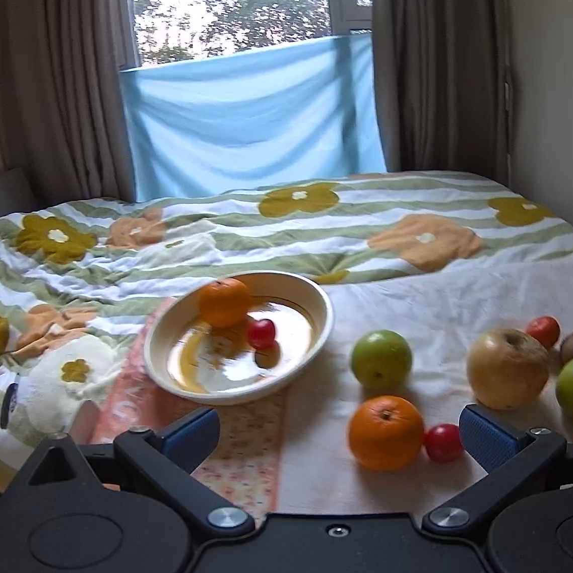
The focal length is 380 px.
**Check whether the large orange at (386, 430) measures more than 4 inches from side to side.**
no

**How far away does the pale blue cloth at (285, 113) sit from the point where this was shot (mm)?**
1425 millimeters

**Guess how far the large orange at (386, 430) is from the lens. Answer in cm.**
25.4 centimeters

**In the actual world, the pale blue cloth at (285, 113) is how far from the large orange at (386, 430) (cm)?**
154.8 centimeters

